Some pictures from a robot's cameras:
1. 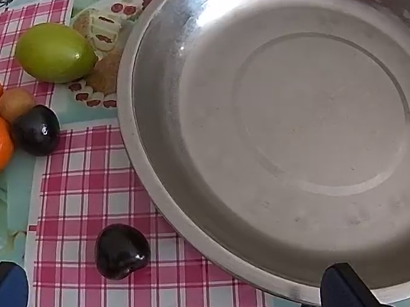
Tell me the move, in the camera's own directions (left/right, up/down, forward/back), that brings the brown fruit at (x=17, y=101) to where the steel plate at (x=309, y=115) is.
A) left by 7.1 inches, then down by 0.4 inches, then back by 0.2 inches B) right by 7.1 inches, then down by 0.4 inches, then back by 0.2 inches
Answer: B
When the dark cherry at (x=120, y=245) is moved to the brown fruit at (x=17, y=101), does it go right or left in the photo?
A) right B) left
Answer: B
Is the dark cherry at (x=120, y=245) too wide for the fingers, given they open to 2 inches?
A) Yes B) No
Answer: B
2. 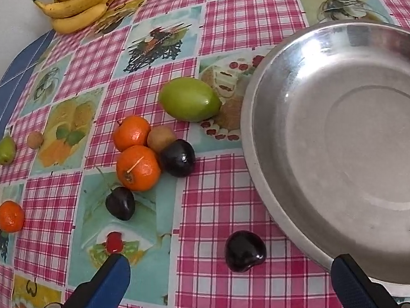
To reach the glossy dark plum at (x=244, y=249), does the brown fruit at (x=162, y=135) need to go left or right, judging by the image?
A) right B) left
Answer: A
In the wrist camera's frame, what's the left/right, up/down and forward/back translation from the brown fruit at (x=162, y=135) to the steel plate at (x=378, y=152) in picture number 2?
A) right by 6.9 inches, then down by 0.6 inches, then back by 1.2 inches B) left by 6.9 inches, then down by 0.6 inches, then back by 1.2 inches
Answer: A
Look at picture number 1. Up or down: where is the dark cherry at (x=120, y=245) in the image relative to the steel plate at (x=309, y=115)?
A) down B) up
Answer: A
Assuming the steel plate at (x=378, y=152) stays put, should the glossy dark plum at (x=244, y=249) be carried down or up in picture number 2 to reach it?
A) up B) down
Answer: A
